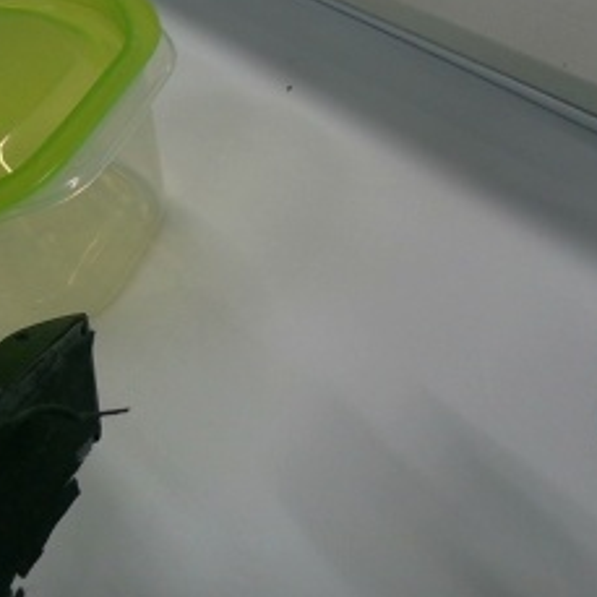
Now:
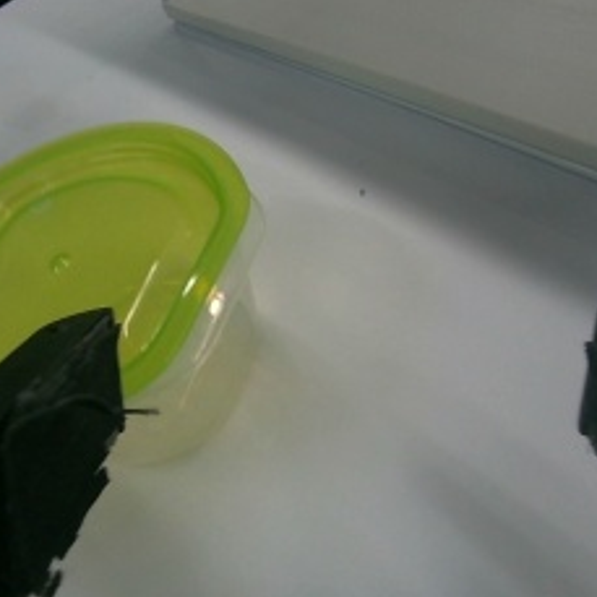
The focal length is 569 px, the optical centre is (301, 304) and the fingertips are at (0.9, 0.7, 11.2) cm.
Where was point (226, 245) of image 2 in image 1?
[126, 75]
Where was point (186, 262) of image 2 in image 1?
[81, 95]
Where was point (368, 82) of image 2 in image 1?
out of view
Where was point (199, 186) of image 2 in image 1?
[105, 24]
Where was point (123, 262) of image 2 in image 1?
[11, 90]
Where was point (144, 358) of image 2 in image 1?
[13, 179]
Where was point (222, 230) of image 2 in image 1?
[125, 61]
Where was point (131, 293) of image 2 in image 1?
[13, 120]
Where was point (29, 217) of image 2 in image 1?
out of view
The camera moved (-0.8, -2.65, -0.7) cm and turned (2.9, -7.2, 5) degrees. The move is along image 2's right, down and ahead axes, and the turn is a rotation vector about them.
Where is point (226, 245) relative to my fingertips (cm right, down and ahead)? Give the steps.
In image 1: (126, 75)
Lens distortion: small
Without the rotation = (126, 75) rotated by (-2.9, 7.2, -5) degrees = (187, 127)
Parallax in y = 127 - 245 = -118 px
Pixels from centre = 127 - 304 = -177 px
Depth = (focal length * move down - pixels from centre * move ahead) / parallax = (569 * (-2.65) - (-177) * (-0.7)) / (-118) = (-1507.85 - 123.9) / (-118) = -1631.75 / (-118) = 13.8 cm
Right of the camera = (x - centre x) * depth / focal length = (226 - 301) * 13.8 / 569 = -1.8 cm
Down from the camera = (y - centre y) * depth / focal length = (245 - 304) * 13.8 / 569 = -1.4 cm
From the fingertips = (right, down, depth) - fingertips = (-1.8, -1.4, 13.8) - (0.9, 0.7, 11.2) = (-2.7, -2.1, 2.6) cm
Is that point where the fingertips would close? no
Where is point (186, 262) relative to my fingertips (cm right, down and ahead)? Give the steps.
In image 1: (81, 95)
Lens distortion: small
Without the rotation = (81, 95) rotated by (-2.9, 7.2, -5) degrees = (148, 150)
Parallax in y = 150 - 262 = -112 px
Pixels from centre = 150 - 304 = -154 px
Depth = (focal length * move down - pixels from centre * move ahead) / parallax = (569 * (-2.65) - (-154) * (-0.7)) / (-112) = (-1507.85 - 107.8) / (-112) = -1615.65 / (-112) = 14.4 cm
Right of the camera = (x - centre x) * depth / focal length = (186 - 301) * 14.4 / 569 = -2.9 cm
Down from the camera = (y - centre y) * depth / focal length = (262 - 304) * 14.4 / 569 = -1.1 cm
From the fingertips = (right, down, depth) - fingertips = (-2.9, -1.1, 14.4) - (0.9, 0.7, 11.2) = (-3.8, -1.8, 3.2) cm
Is that point where the fingertips would close? no
